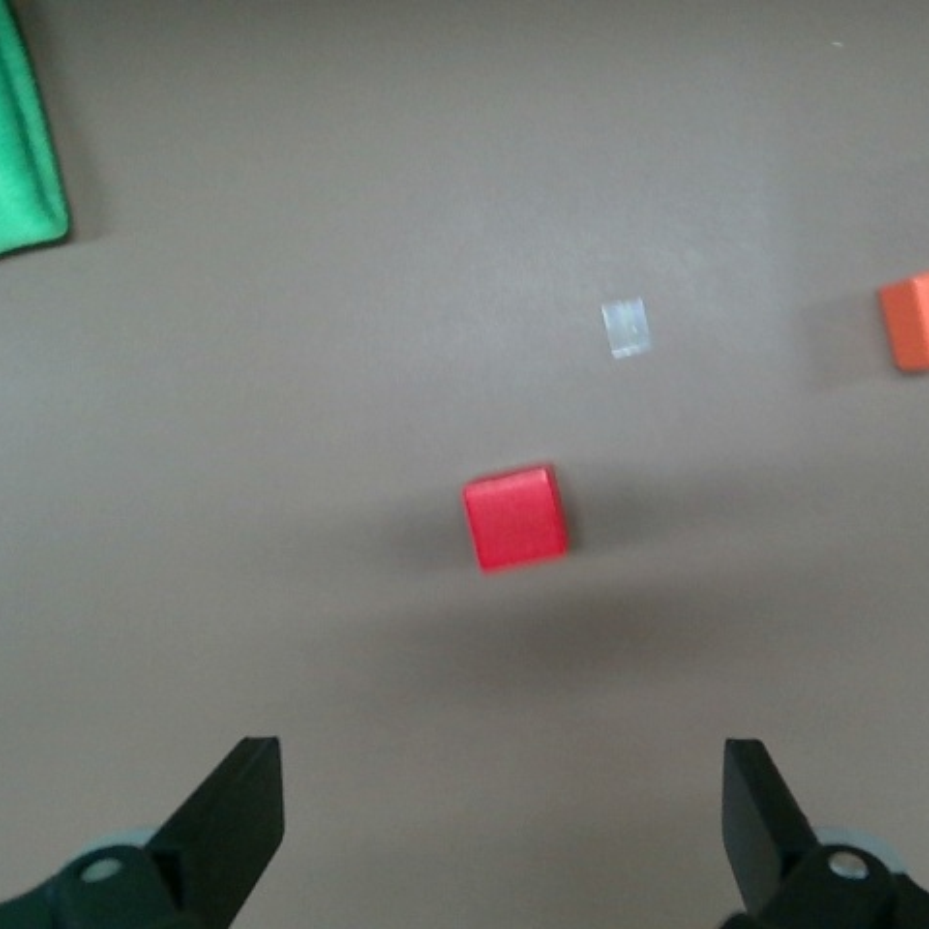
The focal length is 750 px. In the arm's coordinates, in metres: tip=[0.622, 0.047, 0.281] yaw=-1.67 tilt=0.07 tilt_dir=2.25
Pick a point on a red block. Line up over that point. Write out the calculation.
Red block: at (515, 517)
Going straight down, the gripper lands at: (555, 524)
Offset right in the image ~ -0.022 m
Offset up in the image ~ 0.005 m
Image right, in the arm's axes = (cos(yaw), sin(yaw)) = (cos(-1.67), sin(-1.67)) = (-0.099, -0.995)
Image up, in the arm's axes = (-sin(yaw), cos(yaw)) = (0.995, -0.099)
Move = offset right * image right + offset up * image up = -0.022 * (-0.099, -0.995) + 0.005 * (0.995, -0.099) = (0.007, 0.021) m
Target = tip + move = (0.622, 0.047) + (0.007, 0.021) = (0.629, 0.068) m
Length of the move = sqrt(0.007**2 + 0.021**2) = 0.022 m
Lined up to begin with (within 0.02 m)? 0.022 >= 0.02, so no
